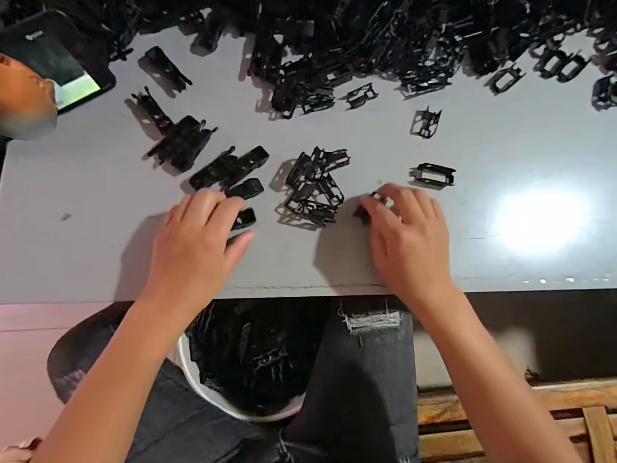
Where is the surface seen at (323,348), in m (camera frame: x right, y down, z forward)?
(0.023, 0.186, 0.452)

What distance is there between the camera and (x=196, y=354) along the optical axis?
504mm

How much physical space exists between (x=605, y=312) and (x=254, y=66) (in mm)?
1135

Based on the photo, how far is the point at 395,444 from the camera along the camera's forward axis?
39.4 cm

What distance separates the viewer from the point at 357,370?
0.415 m

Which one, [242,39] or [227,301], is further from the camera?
[227,301]

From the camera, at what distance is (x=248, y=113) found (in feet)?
1.159

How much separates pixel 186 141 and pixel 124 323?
0.205 metres

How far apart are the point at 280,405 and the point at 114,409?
0.302 metres

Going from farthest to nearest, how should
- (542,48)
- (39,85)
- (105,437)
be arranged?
(542,48) > (39,85) > (105,437)

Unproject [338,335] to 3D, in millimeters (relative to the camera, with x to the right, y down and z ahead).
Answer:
(46, 159, 436)

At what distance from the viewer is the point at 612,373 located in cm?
79.8

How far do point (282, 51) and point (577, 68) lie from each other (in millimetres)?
418

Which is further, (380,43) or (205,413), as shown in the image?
(205,413)

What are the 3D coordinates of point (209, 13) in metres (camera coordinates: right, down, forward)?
(-0.129, -0.284, 0.372)

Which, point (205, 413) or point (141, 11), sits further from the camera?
point (205, 413)

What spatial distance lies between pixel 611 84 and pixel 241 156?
523 mm

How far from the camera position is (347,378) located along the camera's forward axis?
16.27 inches

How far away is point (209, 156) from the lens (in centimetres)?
33.4

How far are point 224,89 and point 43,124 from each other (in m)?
0.205

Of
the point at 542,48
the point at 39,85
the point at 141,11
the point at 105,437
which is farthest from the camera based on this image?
the point at 542,48

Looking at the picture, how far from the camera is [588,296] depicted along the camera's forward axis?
0.870m

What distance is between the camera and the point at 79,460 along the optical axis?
0.228m
